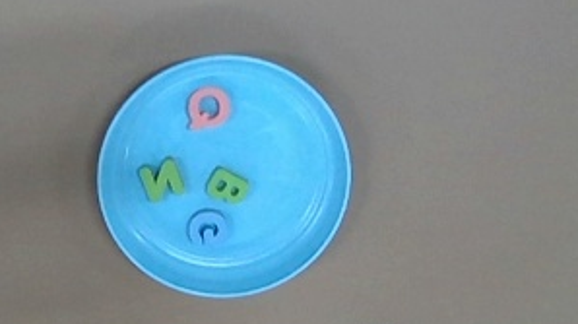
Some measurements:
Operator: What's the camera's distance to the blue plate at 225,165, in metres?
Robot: Depth: 0.608 metres.
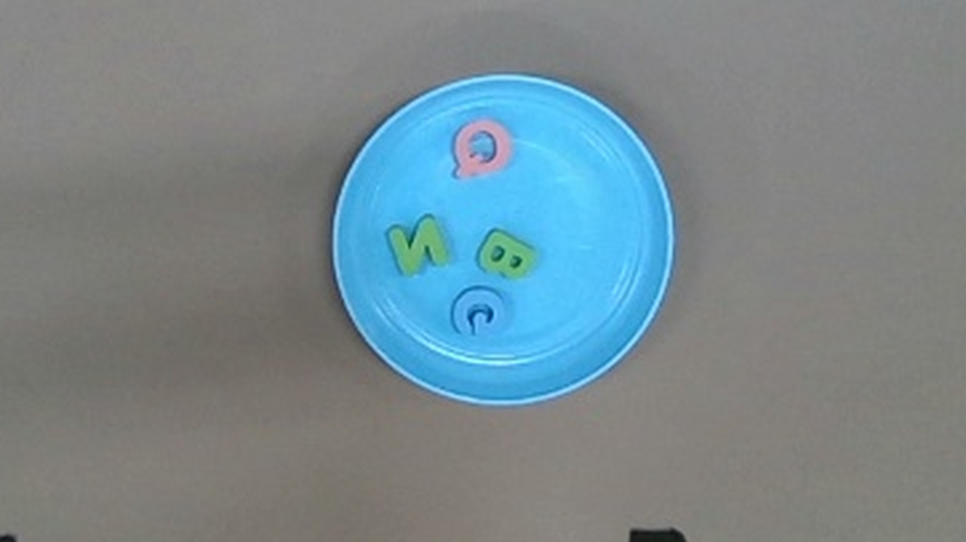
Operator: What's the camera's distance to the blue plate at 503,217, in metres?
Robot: Depth: 0.621 metres.
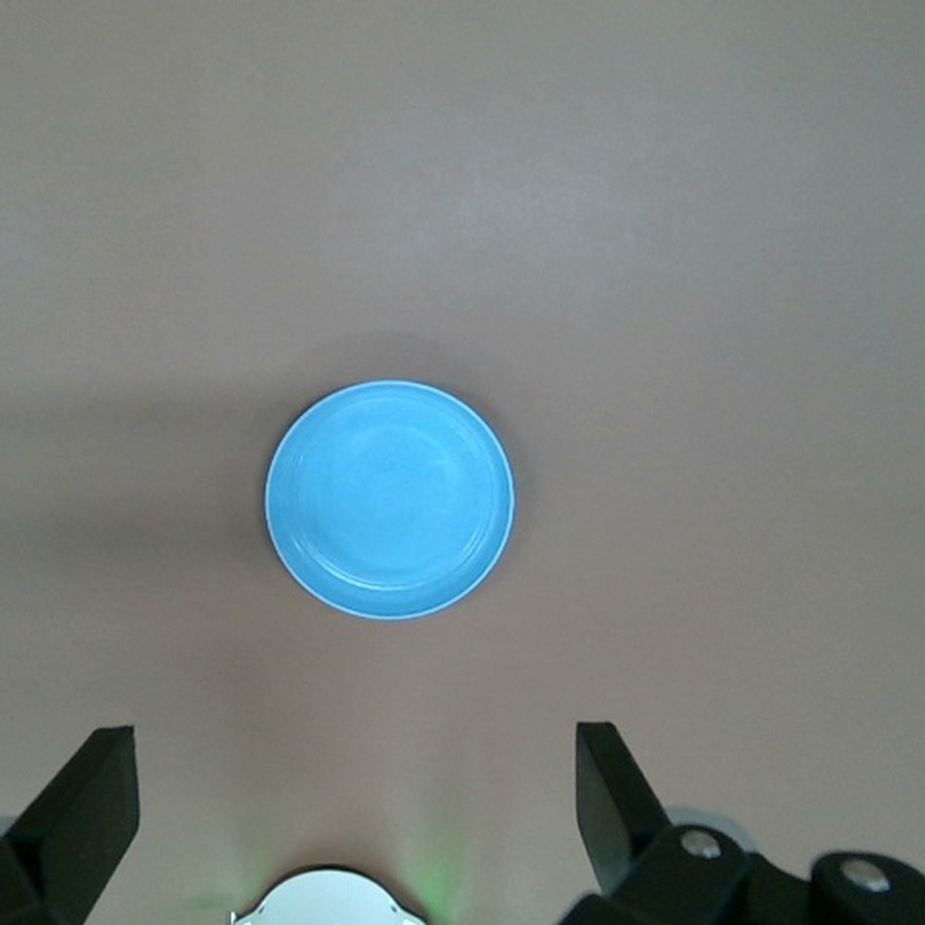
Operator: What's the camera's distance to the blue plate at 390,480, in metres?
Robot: Depth: 0.612 metres.
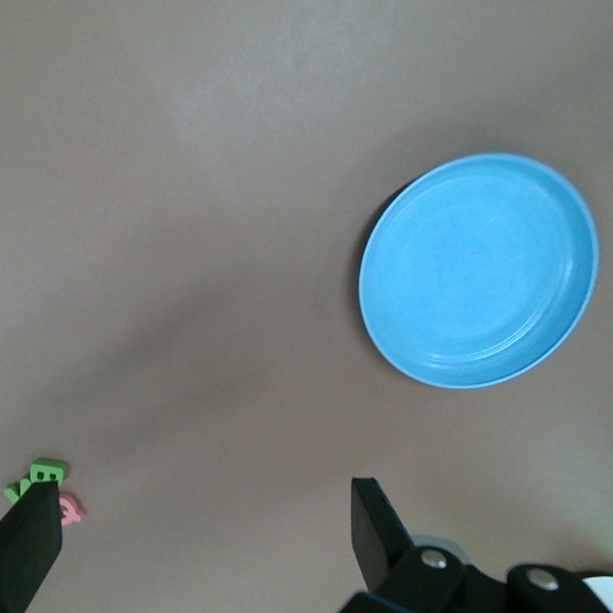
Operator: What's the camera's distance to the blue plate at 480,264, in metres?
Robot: Depth: 0.419 metres.
